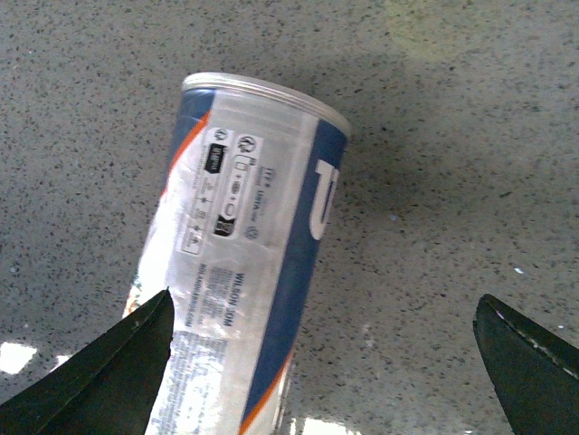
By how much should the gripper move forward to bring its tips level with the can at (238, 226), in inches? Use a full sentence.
The fingertips would come level with the can at (238, 226) after a forward move of 1.4 in.
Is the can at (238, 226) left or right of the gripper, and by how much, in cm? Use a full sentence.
Taken left-right from the claw, the can at (238, 226) is located 2.6 cm left.
